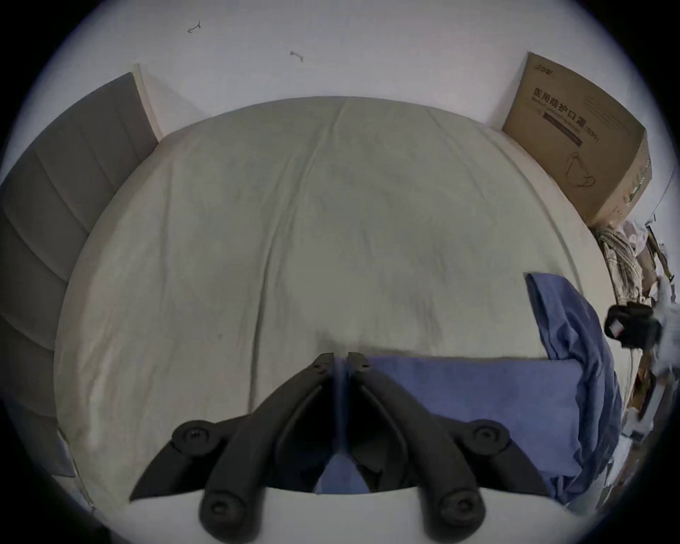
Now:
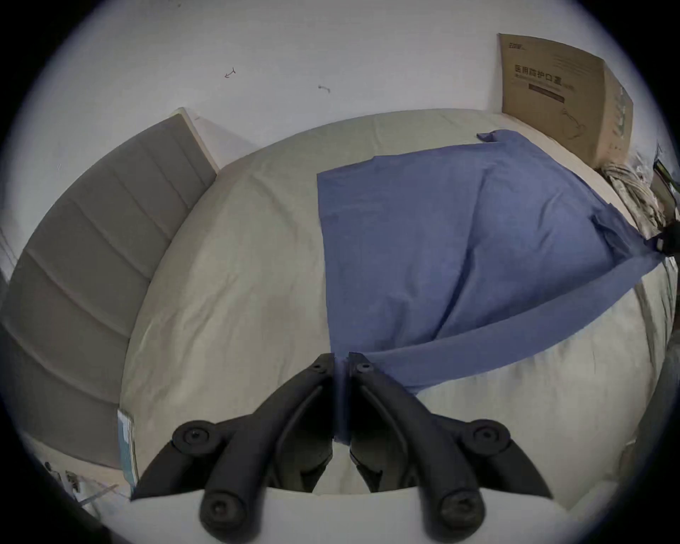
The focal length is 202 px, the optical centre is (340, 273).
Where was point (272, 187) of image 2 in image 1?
[174, 189]
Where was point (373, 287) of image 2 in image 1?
hidden
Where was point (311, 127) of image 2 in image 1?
[270, 99]
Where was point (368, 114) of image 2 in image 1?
[342, 95]
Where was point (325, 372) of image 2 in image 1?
on the gripper
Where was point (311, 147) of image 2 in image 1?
[248, 129]
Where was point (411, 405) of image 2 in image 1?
on the gripper
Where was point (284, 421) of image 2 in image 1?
on the gripper
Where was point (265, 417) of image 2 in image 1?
on the gripper
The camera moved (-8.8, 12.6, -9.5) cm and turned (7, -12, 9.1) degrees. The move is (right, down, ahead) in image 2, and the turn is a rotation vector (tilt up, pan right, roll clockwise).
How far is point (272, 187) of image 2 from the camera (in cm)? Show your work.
Match in image 1: (174, 189)
Lens distortion: too large to triangulate
Depth by eye ≈ 41.0 cm
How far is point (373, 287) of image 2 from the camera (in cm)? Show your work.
Match in image 1: hidden, so can't triangulate
Depth by eye ≈ 20.0 cm
